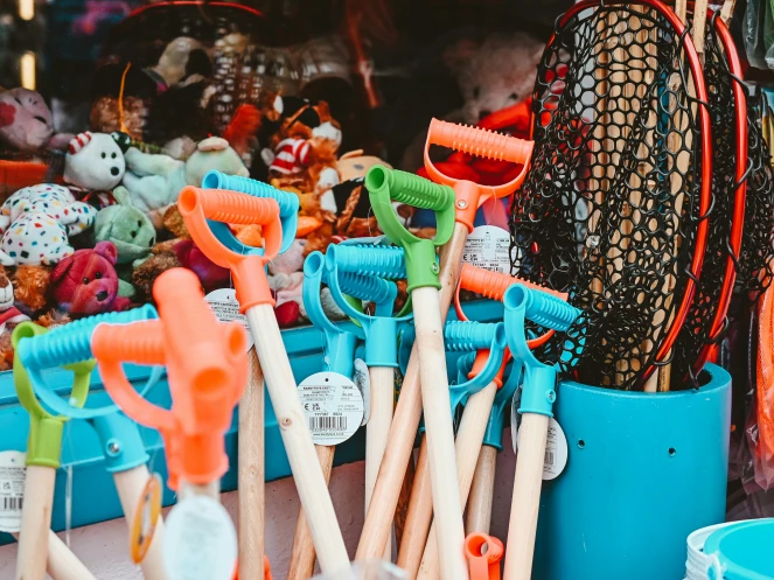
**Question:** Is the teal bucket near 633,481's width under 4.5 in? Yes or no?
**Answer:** no

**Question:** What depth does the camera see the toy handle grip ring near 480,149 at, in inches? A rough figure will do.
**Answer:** 59 in

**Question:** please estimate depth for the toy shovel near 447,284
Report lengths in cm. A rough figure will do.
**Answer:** 146 cm

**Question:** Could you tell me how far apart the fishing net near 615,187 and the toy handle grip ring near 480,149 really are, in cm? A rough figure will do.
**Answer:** 15 cm

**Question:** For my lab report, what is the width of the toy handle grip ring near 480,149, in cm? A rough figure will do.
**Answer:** 11 cm

